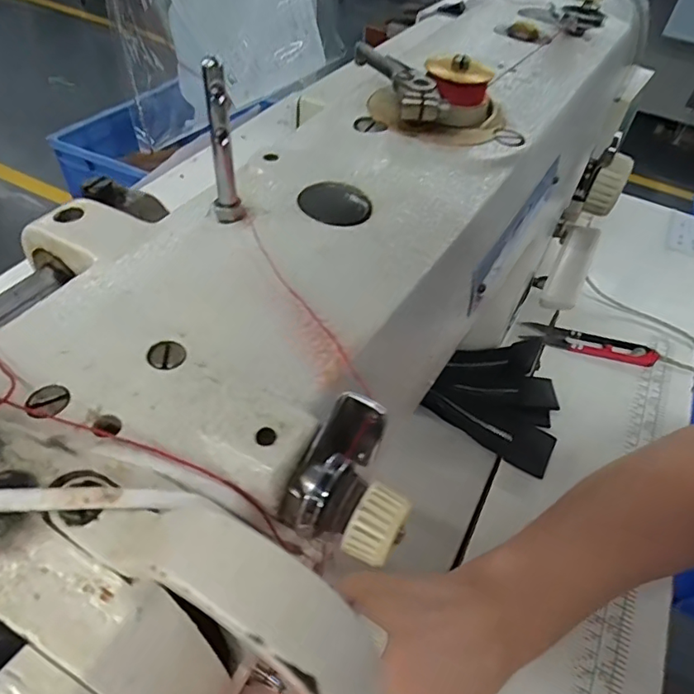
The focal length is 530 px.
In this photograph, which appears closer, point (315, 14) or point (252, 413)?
point (252, 413)

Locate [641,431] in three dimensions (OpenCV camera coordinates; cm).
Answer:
(21.1, 6.1, 37.7)

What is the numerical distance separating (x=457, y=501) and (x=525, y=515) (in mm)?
45

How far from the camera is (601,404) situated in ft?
1.273

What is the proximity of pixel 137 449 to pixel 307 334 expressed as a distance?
4.3cm

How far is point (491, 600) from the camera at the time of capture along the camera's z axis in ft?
0.813

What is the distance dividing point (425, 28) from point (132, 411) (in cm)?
38.7

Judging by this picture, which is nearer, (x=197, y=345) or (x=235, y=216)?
(x=197, y=345)

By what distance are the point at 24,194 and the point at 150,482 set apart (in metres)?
2.334

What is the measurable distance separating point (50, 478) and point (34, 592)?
1.7 cm

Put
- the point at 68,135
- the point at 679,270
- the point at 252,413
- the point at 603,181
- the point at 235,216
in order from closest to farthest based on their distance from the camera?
the point at 252,413
the point at 235,216
the point at 603,181
the point at 679,270
the point at 68,135

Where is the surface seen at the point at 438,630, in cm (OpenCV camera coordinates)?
(4.0, 12.4, 22.9)

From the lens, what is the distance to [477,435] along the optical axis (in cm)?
35.0

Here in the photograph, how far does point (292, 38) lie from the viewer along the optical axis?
564 millimetres

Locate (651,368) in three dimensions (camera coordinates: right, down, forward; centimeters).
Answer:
(24.0, 1.7, 41.4)

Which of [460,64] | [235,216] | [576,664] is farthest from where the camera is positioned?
[576,664]

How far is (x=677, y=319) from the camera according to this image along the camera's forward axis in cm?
58.4

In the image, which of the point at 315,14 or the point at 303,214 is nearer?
the point at 303,214

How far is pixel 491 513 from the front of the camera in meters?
0.333

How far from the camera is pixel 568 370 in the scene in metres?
0.407

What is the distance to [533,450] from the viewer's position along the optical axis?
0.346m

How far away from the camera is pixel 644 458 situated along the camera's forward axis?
11.43 inches
